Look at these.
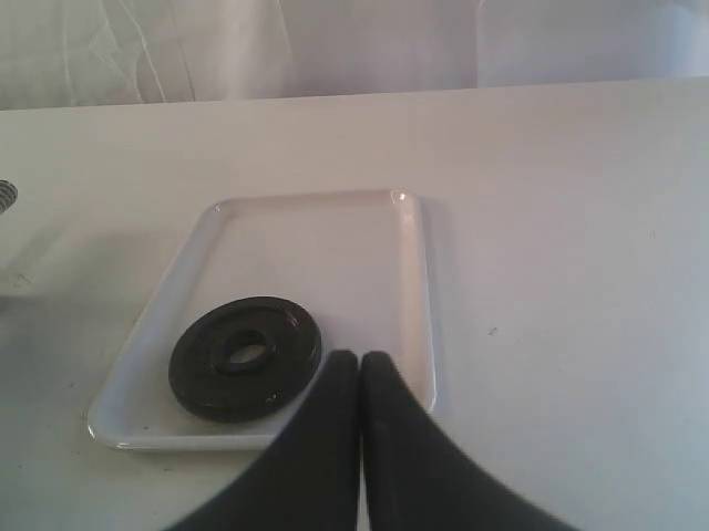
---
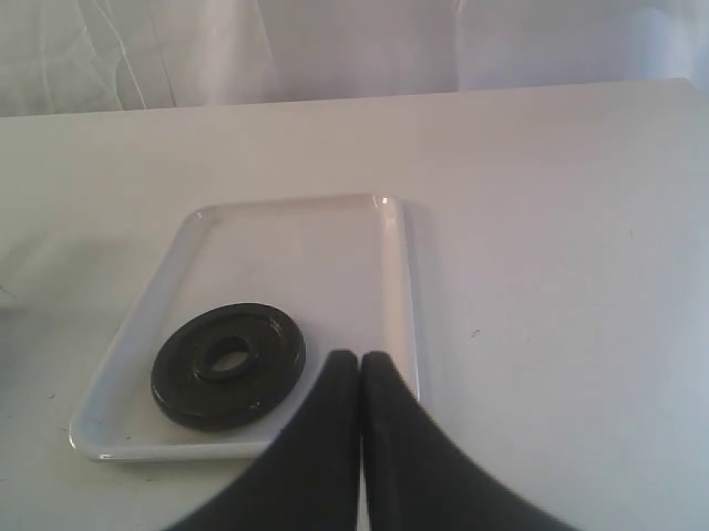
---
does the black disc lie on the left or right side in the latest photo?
left
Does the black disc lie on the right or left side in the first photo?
left
